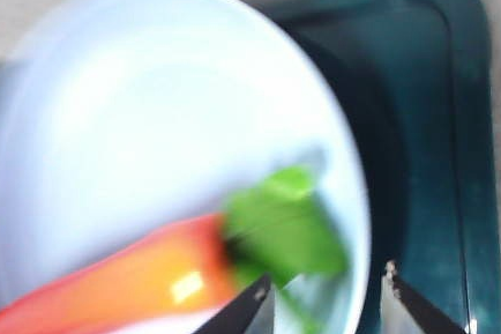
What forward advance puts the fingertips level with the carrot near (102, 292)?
7.5 cm.

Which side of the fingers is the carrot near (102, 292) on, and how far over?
9.1 cm to the left.

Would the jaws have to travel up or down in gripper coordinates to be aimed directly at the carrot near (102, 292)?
Down.

